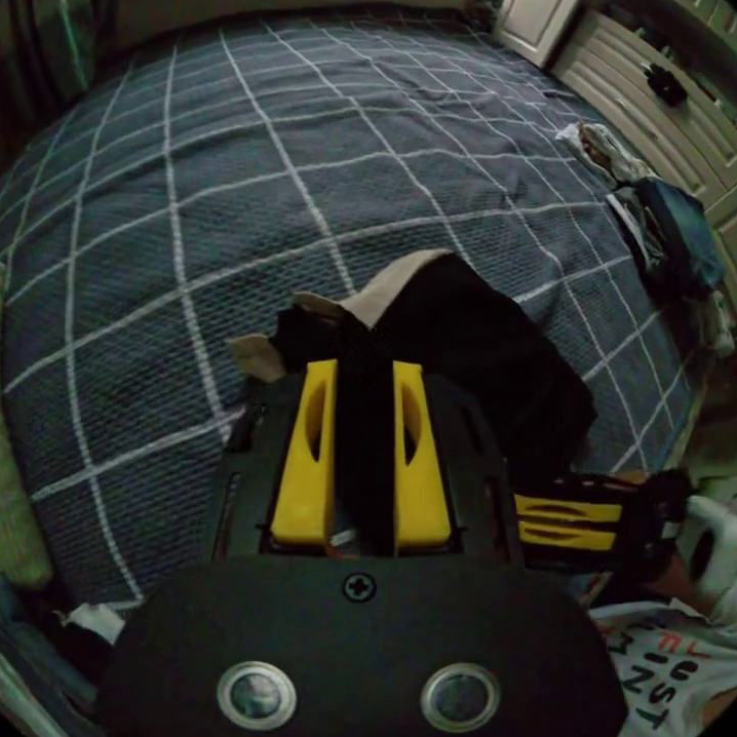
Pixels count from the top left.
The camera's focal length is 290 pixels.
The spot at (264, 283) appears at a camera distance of 36.9 cm.
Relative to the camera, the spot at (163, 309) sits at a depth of 33.5 cm.
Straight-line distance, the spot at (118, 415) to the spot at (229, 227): 31.2 cm.
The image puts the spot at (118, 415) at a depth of 29.3 cm.
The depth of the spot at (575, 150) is 68.9 cm.
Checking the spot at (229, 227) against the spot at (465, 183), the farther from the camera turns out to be the spot at (465, 183).
